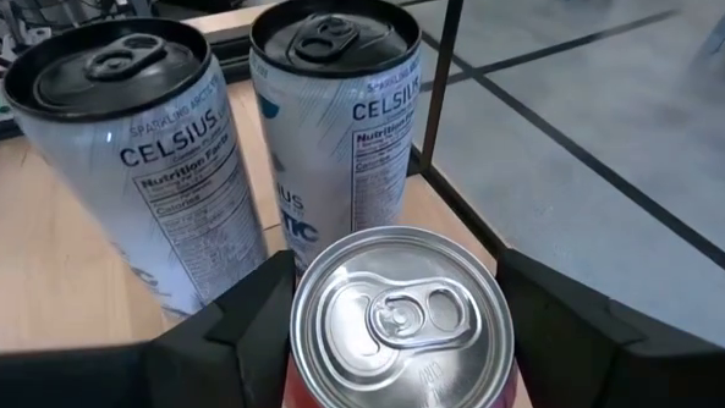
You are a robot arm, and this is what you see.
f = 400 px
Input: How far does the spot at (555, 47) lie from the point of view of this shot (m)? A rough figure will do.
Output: 2.36
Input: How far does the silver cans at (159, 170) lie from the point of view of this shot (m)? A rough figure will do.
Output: 0.11
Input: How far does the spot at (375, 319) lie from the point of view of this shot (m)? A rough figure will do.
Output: 0.09
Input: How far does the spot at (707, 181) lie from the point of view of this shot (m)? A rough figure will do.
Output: 1.59
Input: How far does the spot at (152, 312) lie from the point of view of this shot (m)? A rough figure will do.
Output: 0.28
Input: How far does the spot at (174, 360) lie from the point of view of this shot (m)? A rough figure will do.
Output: 0.05
